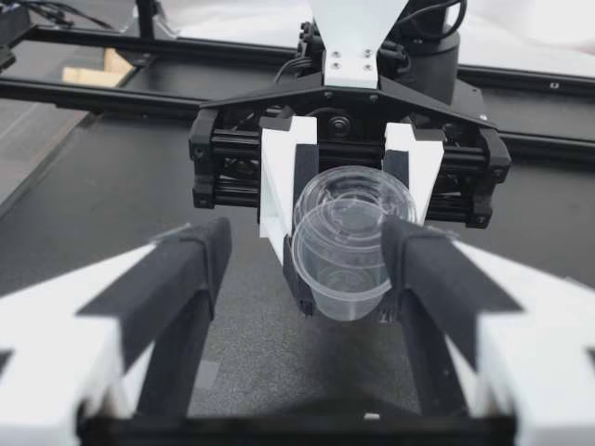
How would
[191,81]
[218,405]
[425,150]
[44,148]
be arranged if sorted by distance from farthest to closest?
[191,81] > [44,148] > [218,405] > [425,150]

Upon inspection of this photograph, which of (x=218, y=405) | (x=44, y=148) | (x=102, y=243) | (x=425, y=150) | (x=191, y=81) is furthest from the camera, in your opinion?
(x=191, y=81)

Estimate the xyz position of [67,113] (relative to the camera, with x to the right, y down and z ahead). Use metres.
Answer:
(-0.258, -0.134, 0.673)

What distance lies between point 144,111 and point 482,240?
1.286ft

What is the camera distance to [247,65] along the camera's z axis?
2.637 feet

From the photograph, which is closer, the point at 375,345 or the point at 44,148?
the point at 375,345

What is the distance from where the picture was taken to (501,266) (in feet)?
0.283

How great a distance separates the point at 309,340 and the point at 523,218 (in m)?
0.253

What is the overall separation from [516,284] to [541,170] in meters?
0.582

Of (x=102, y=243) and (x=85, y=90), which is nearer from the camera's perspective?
(x=102, y=243)

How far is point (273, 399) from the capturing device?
36.1 centimetres

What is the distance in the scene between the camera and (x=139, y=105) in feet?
2.172

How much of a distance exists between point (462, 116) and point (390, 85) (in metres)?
0.038

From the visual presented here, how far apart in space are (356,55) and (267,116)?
0.053m

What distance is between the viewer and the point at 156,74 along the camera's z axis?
29.98 inches

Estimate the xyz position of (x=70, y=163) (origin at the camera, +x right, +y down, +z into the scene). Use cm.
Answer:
(-21.9, -6.7, 57.8)

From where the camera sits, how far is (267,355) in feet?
1.278

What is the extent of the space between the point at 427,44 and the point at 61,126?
39.3 cm

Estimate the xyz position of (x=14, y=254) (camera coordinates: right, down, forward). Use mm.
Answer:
(-218, 18, 459)

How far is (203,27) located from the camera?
85.6cm

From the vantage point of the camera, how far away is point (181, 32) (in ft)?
2.748

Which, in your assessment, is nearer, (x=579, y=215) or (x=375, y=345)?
(x=375, y=345)

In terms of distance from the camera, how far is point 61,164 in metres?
0.575
